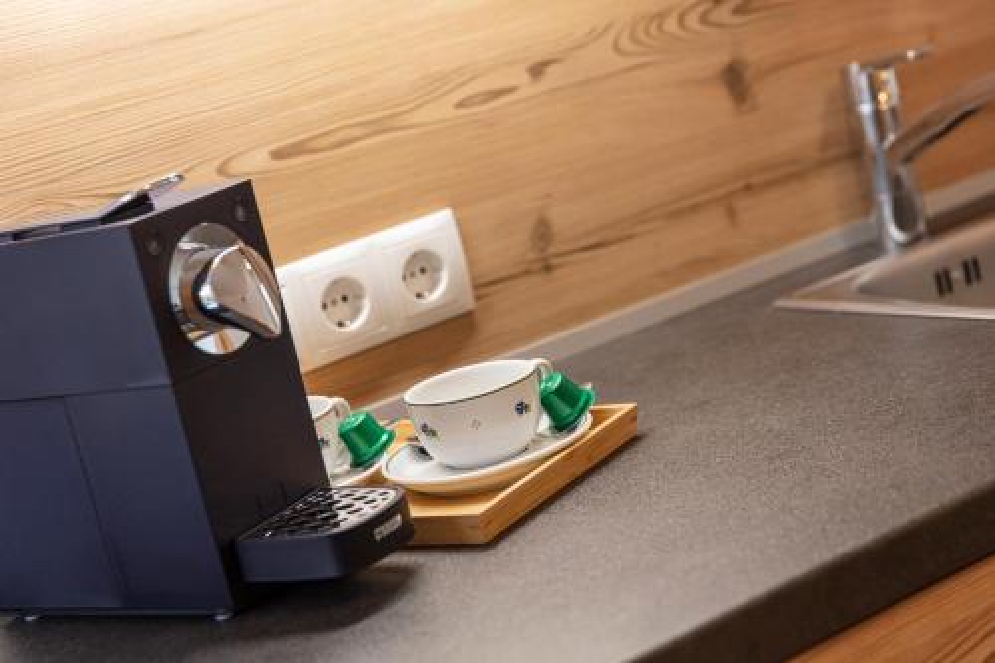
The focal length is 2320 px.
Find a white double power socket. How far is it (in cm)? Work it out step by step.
Location: (375, 289)
Endpoints: (291, 323), (462, 251)
Size in the image = √((462 - 291)² + (323 - 251)²) = 186 px
True size ≈ 14.5 cm
Depth = focal length · true size / size in the image = 2320 · 14.5 / 186 = 180.9 cm
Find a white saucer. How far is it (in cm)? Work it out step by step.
Location: (474, 478)
Endpoints: (389, 480), (590, 429)
Size in the image = √((590 - 389)² + (480 - 429)²) = 207 px
True size ≈ 14.0 cm
Depth = focal length · true size / size in the image = 2320 · 14.0 / 207 = 156.9 cm
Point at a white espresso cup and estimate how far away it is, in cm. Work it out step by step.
Location: (478, 411)
Endpoints: (416, 431), (552, 369)
Size in the image = √((552 - 416)² + (431 - 369)²) = 149 px
True size ≈ 10.0 cm
Depth = focal length · true size / size in the image = 2320 · 10.0 / 149 = 155.7 cm
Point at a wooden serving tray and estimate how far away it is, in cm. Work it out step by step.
Location: (520, 492)
Endpoints: (414, 534), (635, 427)
Size in the image = √((635 - 414)² + (534 - 427)²) = 246 px
True size ≈ 16.1 cm
Depth = focal length · true size / size in the image = 2320 · 16.1 / 246 = 151.8 cm
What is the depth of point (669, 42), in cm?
199.8
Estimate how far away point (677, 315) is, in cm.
200.9
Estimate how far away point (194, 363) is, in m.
1.438
